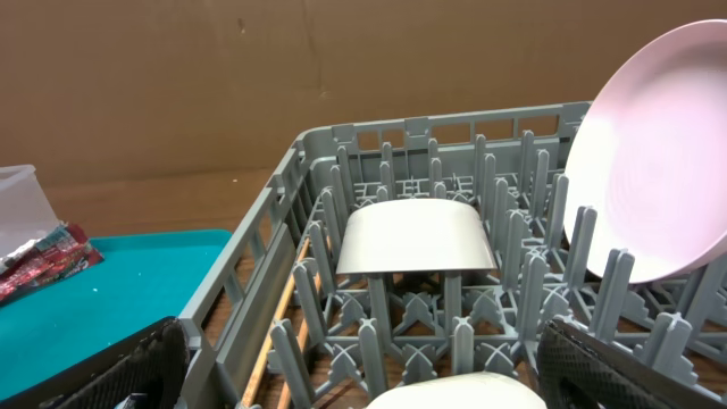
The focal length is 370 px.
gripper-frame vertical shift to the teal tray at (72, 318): Down: 7.6 in.
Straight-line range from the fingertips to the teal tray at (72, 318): 16.5 in.
